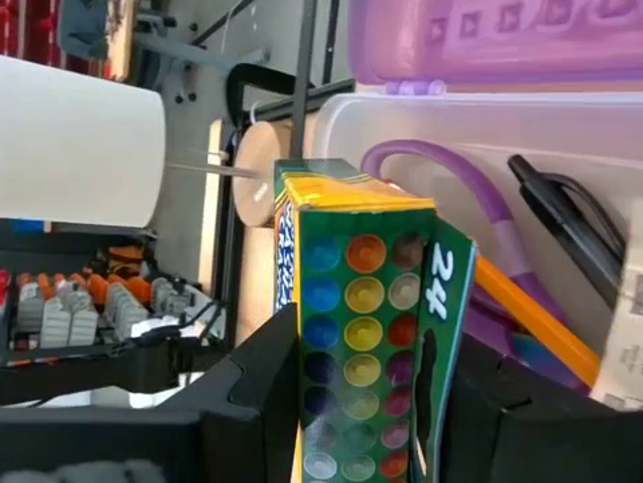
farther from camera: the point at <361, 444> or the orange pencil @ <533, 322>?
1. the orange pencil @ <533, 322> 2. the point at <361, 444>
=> 1. the orange pencil @ <533, 322>
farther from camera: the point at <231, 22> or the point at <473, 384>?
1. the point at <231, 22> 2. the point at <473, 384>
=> 1. the point at <231, 22>
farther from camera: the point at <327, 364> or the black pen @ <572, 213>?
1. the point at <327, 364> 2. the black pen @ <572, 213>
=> 2. the black pen @ <572, 213>
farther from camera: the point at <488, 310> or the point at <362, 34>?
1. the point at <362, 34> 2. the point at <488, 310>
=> 1. the point at <362, 34>
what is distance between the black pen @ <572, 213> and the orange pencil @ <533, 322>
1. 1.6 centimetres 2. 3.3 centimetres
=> 2. 3.3 centimetres
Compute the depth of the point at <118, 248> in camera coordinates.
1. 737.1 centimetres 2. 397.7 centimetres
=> 2. 397.7 centimetres
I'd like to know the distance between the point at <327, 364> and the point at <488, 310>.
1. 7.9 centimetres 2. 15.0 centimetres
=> 1. 7.9 centimetres
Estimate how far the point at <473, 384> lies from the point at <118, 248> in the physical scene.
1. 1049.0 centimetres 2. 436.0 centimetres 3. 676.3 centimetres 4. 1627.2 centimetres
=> 2. 436.0 centimetres
